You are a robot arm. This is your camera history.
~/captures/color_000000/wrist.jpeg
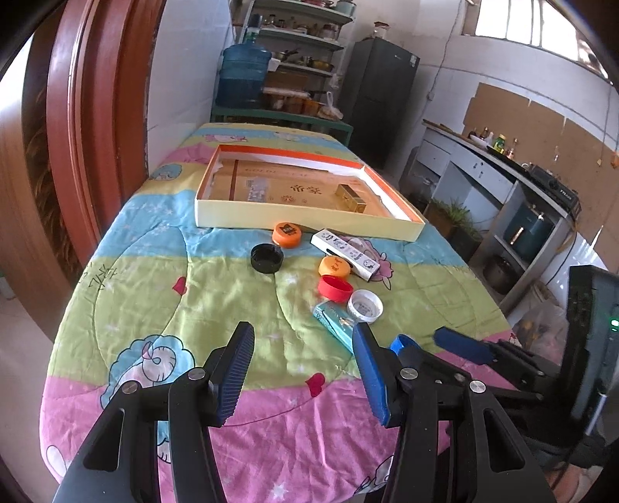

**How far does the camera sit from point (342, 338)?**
The camera is separated from point (342, 338) by 17.4 cm.

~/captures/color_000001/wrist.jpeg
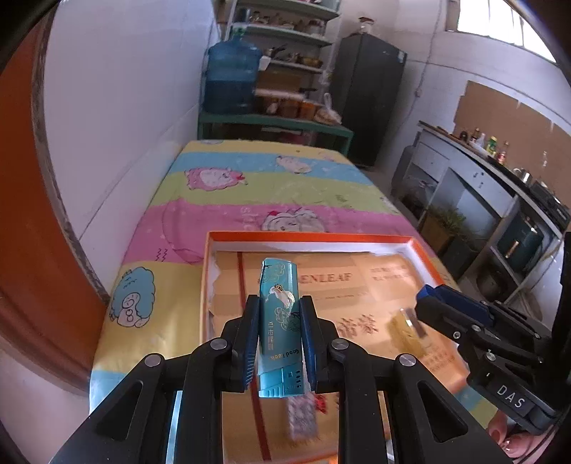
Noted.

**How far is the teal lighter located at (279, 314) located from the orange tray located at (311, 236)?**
Straight-line distance, the teal lighter located at (279, 314) to the orange tray located at (311, 236): 16.6 cm.

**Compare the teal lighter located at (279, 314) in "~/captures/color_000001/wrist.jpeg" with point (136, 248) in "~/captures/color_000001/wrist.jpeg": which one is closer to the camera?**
Of the teal lighter located at (279, 314) in "~/captures/color_000001/wrist.jpeg" and point (136, 248) in "~/captures/color_000001/wrist.jpeg", the one in front from the camera's view is the teal lighter located at (279, 314) in "~/captures/color_000001/wrist.jpeg".

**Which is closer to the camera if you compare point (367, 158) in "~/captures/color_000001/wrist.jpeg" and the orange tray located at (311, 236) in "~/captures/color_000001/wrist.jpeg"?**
Between point (367, 158) in "~/captures/color_000001/wrist.jpeg" and the orange tray located at (311, 236) in "~/captures/color_000001/wrist.jpeg", the one more in the foreground is the orange tray located at (311, 236) in "~/captures/color_000001/wrist.jpeg".

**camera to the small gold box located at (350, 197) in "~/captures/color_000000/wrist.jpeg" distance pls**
The image puts the small gold box located at (350, 197) in "~/captures/color_000000/wrist.jpeg" at a depth of 34.6 cm.

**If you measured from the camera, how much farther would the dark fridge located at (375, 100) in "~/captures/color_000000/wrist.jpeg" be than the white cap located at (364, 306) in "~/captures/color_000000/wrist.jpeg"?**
The dark fridge located at (375, 100) in "~/captures/color_000000/wrist.jpeg" sits deeper in the scene than the white cap located at (364, 306) in "~/captures/color_000000/wrist.jpeg", by 168.2 cm.

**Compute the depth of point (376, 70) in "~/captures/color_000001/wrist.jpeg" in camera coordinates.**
The range from the camera to point (376, 70) in "~/captures/color_000001/wrist.jpeg" is 148.2 cm.

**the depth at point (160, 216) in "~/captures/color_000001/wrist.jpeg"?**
The scene depth at point (160, 216) in "~/captures/color_000001/wrist.jpeg" is 28.9 cm.

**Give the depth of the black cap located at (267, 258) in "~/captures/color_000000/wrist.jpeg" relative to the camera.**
The scene depth at the black cap located at (267, 258) in "~/captures/color_000000/wrist.jpeg" is 22.1 cm.

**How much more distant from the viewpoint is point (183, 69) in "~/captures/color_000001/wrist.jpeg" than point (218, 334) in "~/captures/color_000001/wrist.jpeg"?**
The depth of point (183, 69) in "~/captures/color_000001/wrist.jpeg" exceeds that of point (218, 334) in "~/captures/color_000001/wrist.jpeg" by 23.8 cm.

